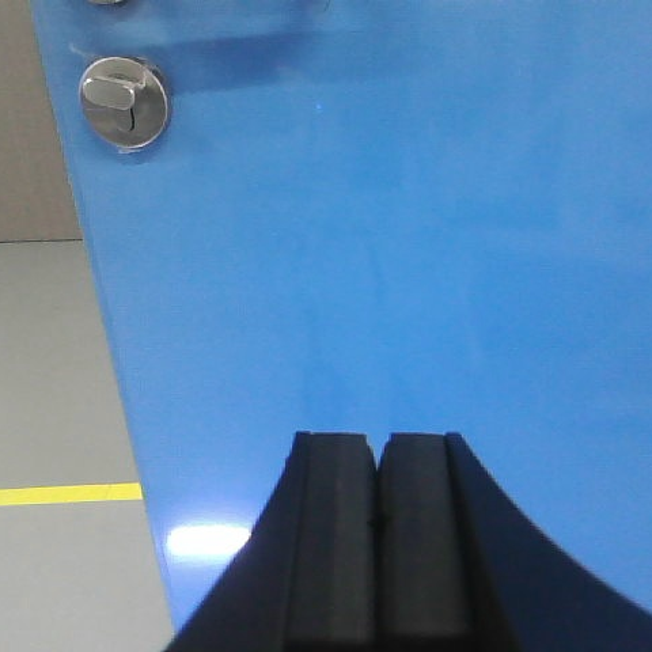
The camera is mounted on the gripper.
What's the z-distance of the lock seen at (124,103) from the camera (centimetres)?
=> 39
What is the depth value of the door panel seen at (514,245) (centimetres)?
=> 44
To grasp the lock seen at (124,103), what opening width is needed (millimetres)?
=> 49
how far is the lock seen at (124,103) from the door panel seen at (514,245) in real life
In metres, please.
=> 0.25
